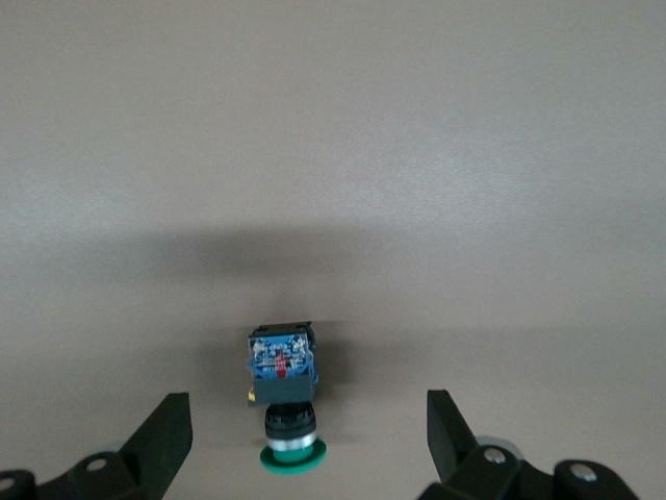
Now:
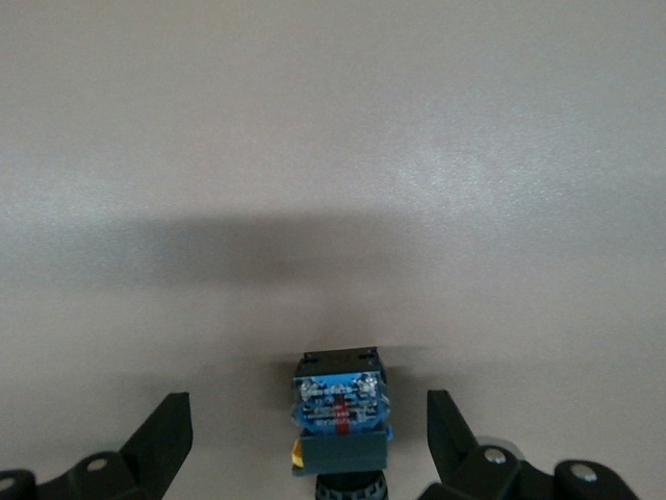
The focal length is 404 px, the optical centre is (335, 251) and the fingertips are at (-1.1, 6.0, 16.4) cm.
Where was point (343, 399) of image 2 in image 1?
[282, 352]
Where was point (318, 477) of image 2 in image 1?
[267, 408]
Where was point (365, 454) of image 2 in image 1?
[298, 391]
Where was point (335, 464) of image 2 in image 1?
[277, 397]
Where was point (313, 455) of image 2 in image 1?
[262, 392]
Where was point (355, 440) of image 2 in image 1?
[290, 381]
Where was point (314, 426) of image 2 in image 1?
[262, 371]
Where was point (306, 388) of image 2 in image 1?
[257, 345]
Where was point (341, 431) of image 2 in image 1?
[281, 375]
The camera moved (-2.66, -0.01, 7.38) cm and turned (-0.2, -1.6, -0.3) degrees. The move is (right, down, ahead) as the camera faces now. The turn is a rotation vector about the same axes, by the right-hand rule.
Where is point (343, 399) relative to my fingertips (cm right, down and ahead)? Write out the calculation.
Match in image 1: (282, 352)
Lens distortion: small
With the camera's turn undone = (282, 352) rotated by (0.2, 1.6, 0.3) degrees = (293, 350)
Disparity in x = 293 − 343 = -50 px
Pixels from centre = 293 − 335 = -42 px
Depth = (focal length × move right − pixels from centre × move ahead) / disparity = (404 × (-2.66) − (-42) × 7.38) / (-50) = (-1074.64 − (-309.96)) / (-50) = -764.68 / (-50) = 15.3 cm
Right of the camera = (x − centre x) × depth / focal length = (343 − 335) × 15.3 / 404 = 0.3 cm
Down from the camera = (y − centre y) × depth / focal length = (399 − 251) × 15.3 / 404 = 5.6 cm
From the fingertips = (right, down, depth) − fingertips = (0.3, 5.6, 15.3) − (-1.1, 6.0, 16.4) = (1.4, -0.4, -1.1) cm
Is that point where the fingertips would close? yes
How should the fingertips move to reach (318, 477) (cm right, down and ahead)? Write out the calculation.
Match in image 1: (267, 408)
Lens distortion: small
With the camera's turn undone = (267, 408) rotated by (0.2, 1.6, 0.3) degrees = (278, 405)
Disparity in y = 405 − 477 = -72 px
Pixels from centre = 405 − 251 = 154 px
Depth = (focal length × move down − pixels from centre × move ahead) / disparity = (404 × (-0.01) − 154 × 7.38) / (-72) = (-4.04 − 1136.52) / (-72) = -1140.56 / (-72) = 15.8 cm
Right of the camera = (x − centre x) × depth / focal length = (318 − 335) × 15.8 / 404 = -0.7 cm
Down from the camera = (y − centre y) × depth / focal length = (477 − 251) × 15.8 / 404 = 8.8 cm
From the fingertips = (right, down, depth) − fingertips = (-0.7, 8.8, 15.8) − (-1.1, 6.0, 16.4) = (0.4, 2.8, -0.6) cm
Is that point where the fingertips would close? no
